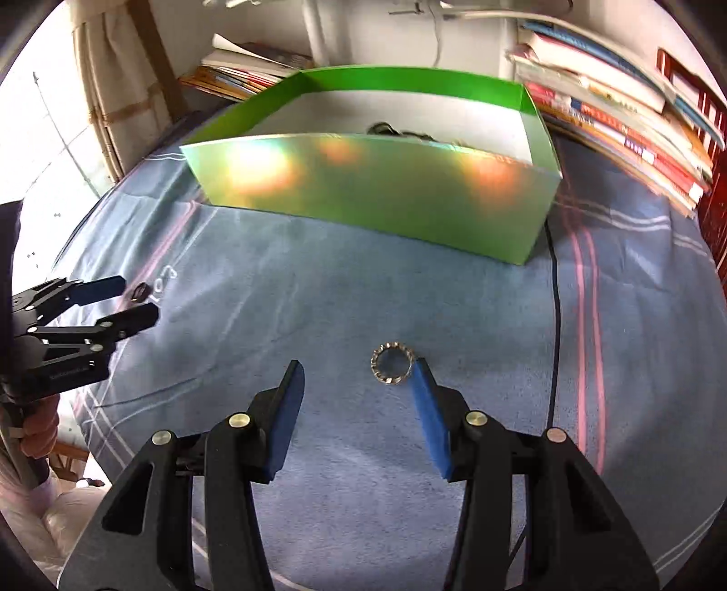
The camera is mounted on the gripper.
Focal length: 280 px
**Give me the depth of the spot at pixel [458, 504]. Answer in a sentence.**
From the viewpoint of this photo, the spot at pixel [458, 504] is 0.095 meters away.

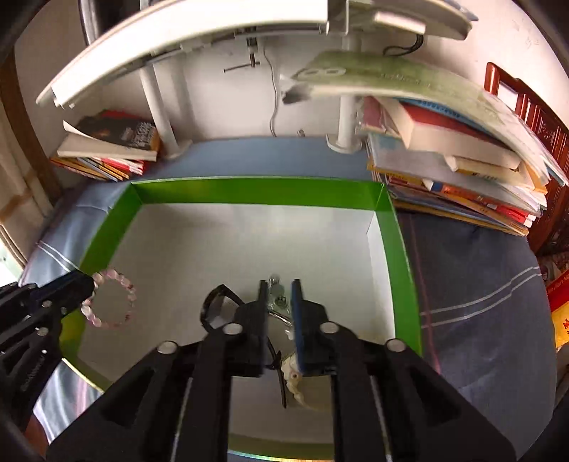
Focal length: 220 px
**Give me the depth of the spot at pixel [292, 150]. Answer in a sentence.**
From the viewpoint of this photo, the spot at pixel [292, 150] is 0.369 meters away.

